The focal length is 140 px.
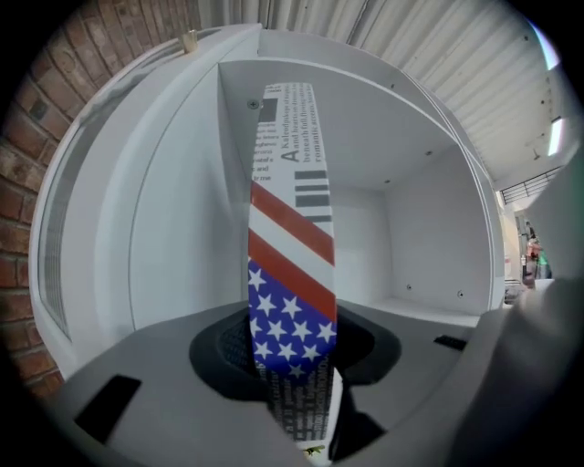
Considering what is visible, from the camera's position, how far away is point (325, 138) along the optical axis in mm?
189

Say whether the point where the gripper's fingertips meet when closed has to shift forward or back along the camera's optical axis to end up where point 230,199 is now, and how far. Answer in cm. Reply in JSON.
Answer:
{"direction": "forward", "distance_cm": 8.0}

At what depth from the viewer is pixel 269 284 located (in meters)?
0.067

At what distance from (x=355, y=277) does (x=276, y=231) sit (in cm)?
30.0

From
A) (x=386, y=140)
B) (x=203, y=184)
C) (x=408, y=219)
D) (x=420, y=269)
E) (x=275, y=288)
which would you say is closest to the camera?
(x=275, y=288)

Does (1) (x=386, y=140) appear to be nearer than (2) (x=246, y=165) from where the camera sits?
Yes

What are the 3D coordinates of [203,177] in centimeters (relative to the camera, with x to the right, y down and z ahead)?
(-8.0, -5.0, 10.5)

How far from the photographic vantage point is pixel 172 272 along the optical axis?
6.9 cm

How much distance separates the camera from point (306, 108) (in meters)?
0.087

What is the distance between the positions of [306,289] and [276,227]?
0.035 metres

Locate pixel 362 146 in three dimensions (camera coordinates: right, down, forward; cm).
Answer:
(12.0, -15.0, 20.1)

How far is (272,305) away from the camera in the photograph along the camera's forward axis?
6.5 centimetres

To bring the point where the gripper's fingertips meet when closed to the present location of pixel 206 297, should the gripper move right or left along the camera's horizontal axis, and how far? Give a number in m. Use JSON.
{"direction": "left", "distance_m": 0.092}

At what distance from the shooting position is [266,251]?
6.9 centimetres

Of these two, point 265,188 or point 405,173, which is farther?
point 405,173

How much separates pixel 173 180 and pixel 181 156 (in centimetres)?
1.8

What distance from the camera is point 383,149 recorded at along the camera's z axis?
19.9cm

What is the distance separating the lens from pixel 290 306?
65mm

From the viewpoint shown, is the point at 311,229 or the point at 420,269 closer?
the point at 311,229

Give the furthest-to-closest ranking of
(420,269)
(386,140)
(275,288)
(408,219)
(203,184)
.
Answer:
(408,219) → (420,269) → (386,140) → (203,184) → (275,288)

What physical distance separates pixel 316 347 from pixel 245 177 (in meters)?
0.308

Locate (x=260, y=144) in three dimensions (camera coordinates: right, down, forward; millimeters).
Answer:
(-21, -58, 80)

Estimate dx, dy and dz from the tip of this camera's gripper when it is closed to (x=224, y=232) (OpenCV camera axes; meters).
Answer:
(-0.099, -0.055, 0.060)

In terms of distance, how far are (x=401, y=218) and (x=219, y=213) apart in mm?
393

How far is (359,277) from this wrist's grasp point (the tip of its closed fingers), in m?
0.251

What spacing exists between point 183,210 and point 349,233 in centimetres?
31.9

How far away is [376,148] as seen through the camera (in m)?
0.199
